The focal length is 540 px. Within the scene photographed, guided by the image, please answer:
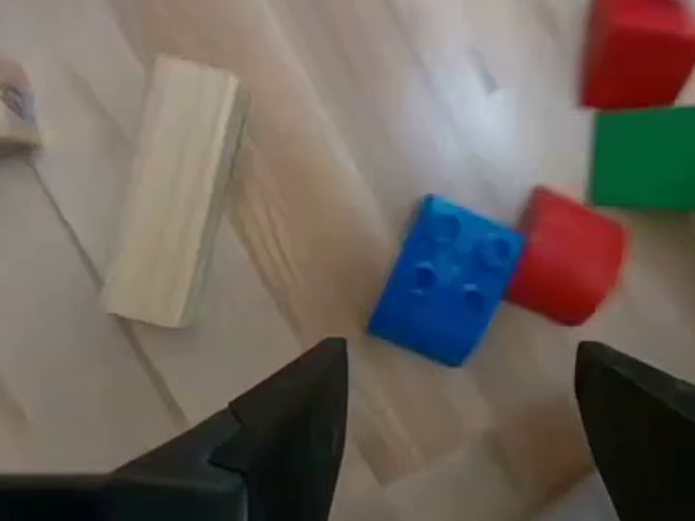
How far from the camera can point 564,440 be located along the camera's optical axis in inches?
6.89

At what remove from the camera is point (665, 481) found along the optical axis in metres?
0.07

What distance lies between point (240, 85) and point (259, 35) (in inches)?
0.83

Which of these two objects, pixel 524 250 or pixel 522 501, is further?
pixel 522 501

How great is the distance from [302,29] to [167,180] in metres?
0.06

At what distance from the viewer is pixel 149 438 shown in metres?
0.18

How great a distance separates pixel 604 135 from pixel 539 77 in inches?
1.10

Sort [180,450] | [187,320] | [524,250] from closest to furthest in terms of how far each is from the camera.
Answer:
[180,450], [524,250], [187,320]

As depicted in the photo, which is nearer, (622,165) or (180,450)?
(180,450)

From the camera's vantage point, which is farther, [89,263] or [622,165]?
[89,263]

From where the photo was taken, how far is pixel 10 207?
0.593ft

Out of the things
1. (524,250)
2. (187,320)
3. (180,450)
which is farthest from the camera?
(187,320)

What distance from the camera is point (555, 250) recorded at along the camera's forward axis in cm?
15.1

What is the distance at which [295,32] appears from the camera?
6.73 inches

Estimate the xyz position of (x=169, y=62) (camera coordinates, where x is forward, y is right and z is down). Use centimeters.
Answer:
(16.0, -5.0, -5.6)

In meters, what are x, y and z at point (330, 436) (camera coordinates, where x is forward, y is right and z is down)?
(0.091, -0.003, 0.030)

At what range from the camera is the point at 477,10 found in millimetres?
167

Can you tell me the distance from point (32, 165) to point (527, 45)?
159 mm

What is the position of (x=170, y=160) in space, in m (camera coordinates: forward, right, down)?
(0.162, -0.050, -0.028)

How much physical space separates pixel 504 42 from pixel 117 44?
0.12 m

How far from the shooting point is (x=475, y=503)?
178 millimetres

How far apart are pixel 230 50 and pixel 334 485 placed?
0.440ft

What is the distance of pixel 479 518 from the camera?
17.9cm
